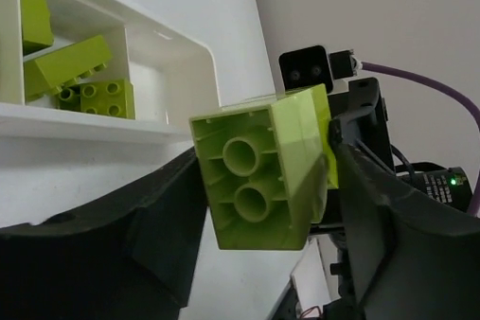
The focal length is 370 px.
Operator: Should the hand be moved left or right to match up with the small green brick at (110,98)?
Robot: left
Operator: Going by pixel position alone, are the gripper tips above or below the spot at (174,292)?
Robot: above
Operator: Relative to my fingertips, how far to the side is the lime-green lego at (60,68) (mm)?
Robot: left: 140 millimetres
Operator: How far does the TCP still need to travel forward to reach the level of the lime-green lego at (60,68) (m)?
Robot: 0.083 metres
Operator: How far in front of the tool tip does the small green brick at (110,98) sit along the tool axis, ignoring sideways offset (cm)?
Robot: 8.8 centimetres
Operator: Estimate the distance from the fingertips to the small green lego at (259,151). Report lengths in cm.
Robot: 3.7 centimetres
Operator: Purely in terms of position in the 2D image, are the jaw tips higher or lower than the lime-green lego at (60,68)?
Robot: lower
